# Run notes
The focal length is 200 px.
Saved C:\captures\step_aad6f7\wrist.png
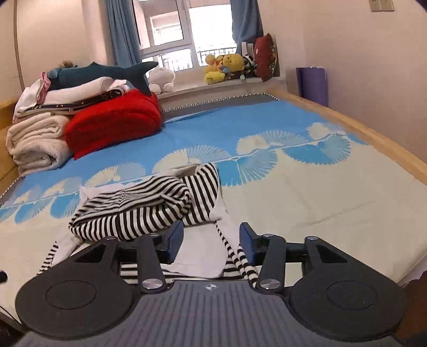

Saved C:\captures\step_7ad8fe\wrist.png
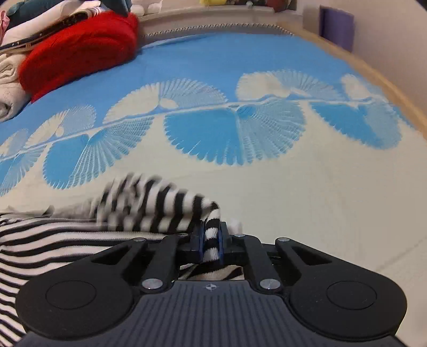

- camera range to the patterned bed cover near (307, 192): 23.6 centimetres
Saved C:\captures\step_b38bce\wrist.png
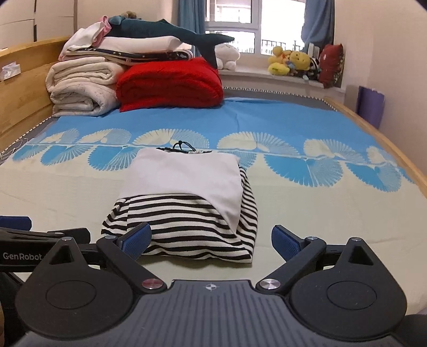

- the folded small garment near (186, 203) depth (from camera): 32.3 centimetres
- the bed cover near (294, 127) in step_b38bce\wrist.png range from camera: 80.3 centimetres
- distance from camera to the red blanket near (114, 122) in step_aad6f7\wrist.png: 94.1 centimetres
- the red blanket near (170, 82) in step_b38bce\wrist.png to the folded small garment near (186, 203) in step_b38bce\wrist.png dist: 79.2 centimetres
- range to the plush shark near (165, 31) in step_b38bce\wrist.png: 92.0 centimetres
